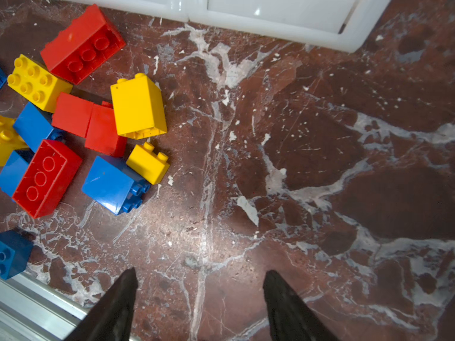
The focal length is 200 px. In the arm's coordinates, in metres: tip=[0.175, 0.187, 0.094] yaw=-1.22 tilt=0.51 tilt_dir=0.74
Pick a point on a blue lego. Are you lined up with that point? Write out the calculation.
Blue lego: at (114, 185)
Spot straight below the gripper: (215, 223)
Offset right in the picture ≈ -0.079 m
Offset up in the picture ≈ 0.034 m
Picture right, in the arm's axes = (cos(yaw), sin(yaw)) = (cos(-1.22), sin(-1.22)) = (0.344, -0.939)
Picture up, in the arm's axes = (-sin(yaw), cos(yaw)) = (0.939, 0.344)
Move = offset right × picture right + offset up × picture up = -0.079 × (0.344, -0.939) + 0.034 × (0.939, 0.344) = (0.005, 0.086) m
Goal = tip + move = (0.175, 0.187) + (0.005, 0.086) = (0.180, 0.273) m
Distance to move = √(0.005² + 0.086²) = 0.086 m
Lined up (within 0.02 m)? 0.086 ≥ 0.02, so no
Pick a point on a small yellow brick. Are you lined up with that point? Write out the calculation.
Small yellow brick: at (150, 164)
Spot straight below the gripper: (215, 223)
Offset right in the picture ≈ -0.055 m
Offset up in the picture ≈ 0.050 m
Picture right, in the arm's axes = (cos(yaw), sin(yaw)) = (cos(-1.22), sin(-1.22)) = (0.344, -0.939)
Picture up, in the arm's axes = (-sin(yaw), cos(yaw)) = (0.939, 0.344)
Move = offset right × picture right + offset up × picture up = -0.055 × (0.344, -0.939) + 0.050 × (0.939, 0.344) = (0.028, 0.069) m
Goal = tip + move = (0.175, 0.187) + (0.028, 0.069) = (0.203, 0.256) m
Distance to move = √(0.028² + 0.069²) = 0.074 m
Lined up (within 0.02 m)? 0.074 ≥ 0.02, so no
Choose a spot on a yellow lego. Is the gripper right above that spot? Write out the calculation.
Yellow lego: at (136, 95)
Spot straight below the gripper: (215, 223)
Offset right in the picture ≈ -0.059 m
Offset up in the picture ≈ 0.101 m
Picture right, in the arm's axes = (cos(yaw), sin(yaw)) = (cos(-1.22), sin(-1.22)) = (0.344, -0.939)
Picture up, in the arm's axes = (-sin(yaw), cos(yaw)) = (0.939, 0.344)
Move = offset right × picture right + offset up × picture up = -0.059 × (0.344, -0.939) + 0.101 × (0.939, 0.344) = (0.075, 0.090) m
Goal = tip + move = (0.175, 0.187) + (0.075, 0.090) = (0.250, 0.277) m
Distance to move = √(0.075² + 0.090²) = 0.117 m
Lined up (within 0.02 m)? 0.117 ≥ 0.02, so no
